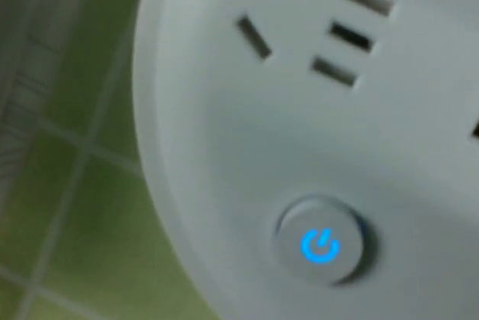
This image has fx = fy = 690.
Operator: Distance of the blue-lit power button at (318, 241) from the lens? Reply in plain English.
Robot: 12.0 centimeters.
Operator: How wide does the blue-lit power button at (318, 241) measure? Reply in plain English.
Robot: roughly 1.5 centimeters
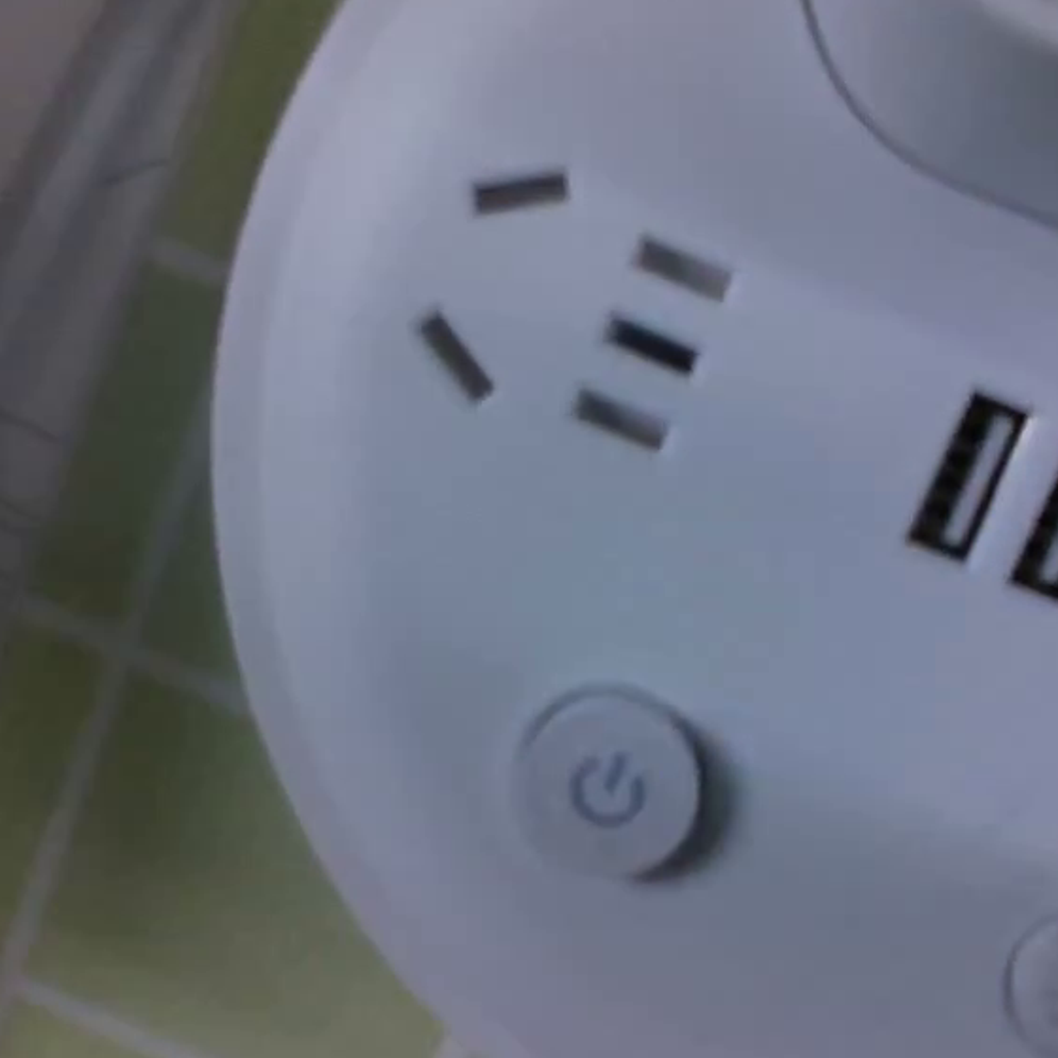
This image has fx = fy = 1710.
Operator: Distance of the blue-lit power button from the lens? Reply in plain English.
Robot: 13.9 centimeters.
